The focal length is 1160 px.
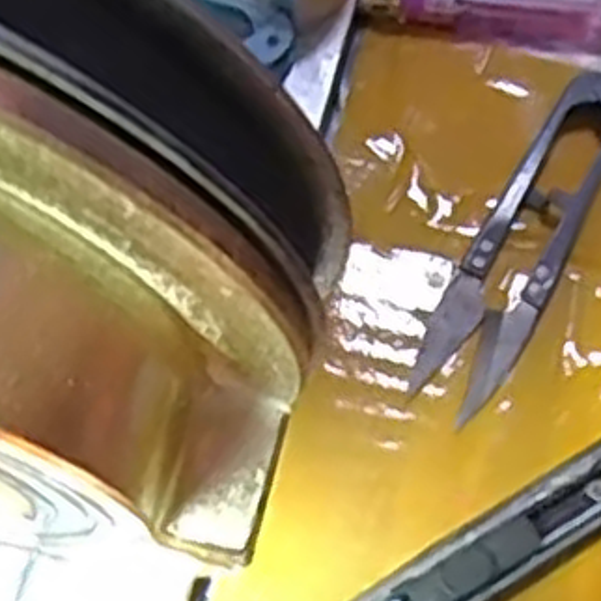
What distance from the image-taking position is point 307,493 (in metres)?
0.27

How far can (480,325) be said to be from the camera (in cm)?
28.3

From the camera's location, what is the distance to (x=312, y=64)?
29.5 centimetres

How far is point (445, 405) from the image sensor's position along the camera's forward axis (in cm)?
27.4

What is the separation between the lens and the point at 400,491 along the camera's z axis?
26.9cm

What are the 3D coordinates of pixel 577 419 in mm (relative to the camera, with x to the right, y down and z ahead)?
(67, 28, 276)

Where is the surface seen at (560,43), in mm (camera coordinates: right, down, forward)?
(74, -73, 323)

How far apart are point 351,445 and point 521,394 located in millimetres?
43

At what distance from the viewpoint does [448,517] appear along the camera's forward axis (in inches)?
10.53

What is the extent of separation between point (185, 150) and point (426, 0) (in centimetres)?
23.4

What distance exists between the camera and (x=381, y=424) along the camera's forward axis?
0.27 meters

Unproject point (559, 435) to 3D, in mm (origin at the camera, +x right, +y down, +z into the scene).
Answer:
(62, 32, 274)

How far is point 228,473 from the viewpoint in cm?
13.9

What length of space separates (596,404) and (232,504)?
161 mm

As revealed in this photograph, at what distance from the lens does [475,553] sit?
253 millimetres

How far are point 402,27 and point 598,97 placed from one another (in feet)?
0.19
